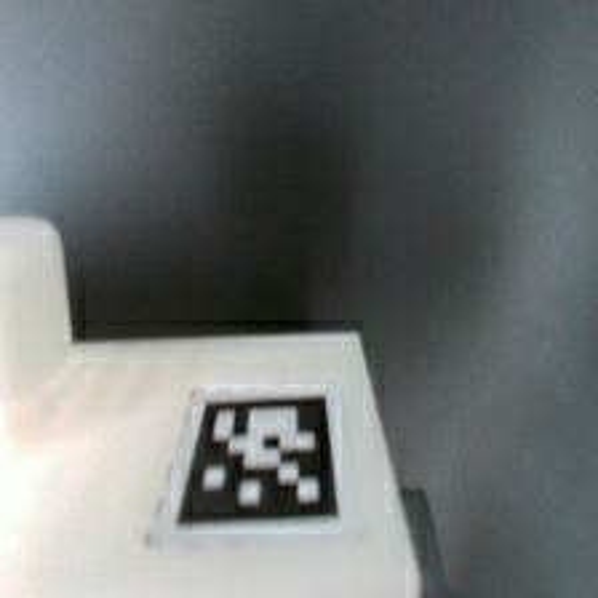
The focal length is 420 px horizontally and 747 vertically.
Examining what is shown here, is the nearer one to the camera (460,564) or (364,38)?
(364,38)

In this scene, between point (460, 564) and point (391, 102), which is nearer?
point (391, 102)

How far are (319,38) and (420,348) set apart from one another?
50 mm

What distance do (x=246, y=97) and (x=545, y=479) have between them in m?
0.099

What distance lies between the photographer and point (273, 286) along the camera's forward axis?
0.105 m

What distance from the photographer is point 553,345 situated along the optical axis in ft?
0.361

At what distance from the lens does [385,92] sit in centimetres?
9.8

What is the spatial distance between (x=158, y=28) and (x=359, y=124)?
0.047 meters

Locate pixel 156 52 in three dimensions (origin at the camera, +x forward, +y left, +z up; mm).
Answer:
(95, 33, 31)

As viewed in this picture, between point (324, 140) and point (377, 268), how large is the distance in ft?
0.074

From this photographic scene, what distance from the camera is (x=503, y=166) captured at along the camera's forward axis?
4.01 inches

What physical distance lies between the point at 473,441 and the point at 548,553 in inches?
1.25

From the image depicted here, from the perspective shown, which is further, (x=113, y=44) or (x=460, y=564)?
(x=460, y=564)

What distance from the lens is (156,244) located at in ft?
0.335

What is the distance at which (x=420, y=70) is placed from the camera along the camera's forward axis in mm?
98

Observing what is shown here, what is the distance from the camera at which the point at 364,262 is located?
105mm

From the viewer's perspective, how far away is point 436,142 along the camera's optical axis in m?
0.100

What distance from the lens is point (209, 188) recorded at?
0.100 metres

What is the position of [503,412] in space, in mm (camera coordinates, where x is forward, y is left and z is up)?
(113, -53, -18)

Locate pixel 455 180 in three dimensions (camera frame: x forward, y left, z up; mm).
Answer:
(102, -37, 16)
